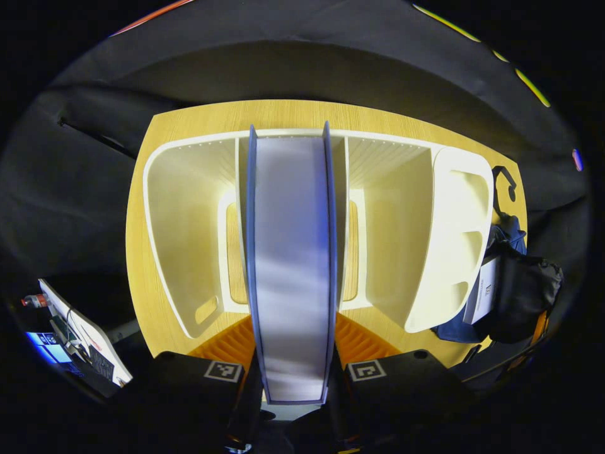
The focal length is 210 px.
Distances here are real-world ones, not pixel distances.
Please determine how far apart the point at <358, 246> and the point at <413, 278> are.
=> 13.4 cm.
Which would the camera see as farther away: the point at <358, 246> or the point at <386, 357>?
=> The point at <358, 246>.
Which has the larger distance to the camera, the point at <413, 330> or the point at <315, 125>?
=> The point at <315, 125>.
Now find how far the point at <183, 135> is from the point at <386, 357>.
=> 44.9 cm.
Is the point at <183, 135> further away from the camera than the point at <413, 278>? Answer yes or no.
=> Yes.
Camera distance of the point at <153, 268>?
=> 27.9 cm.
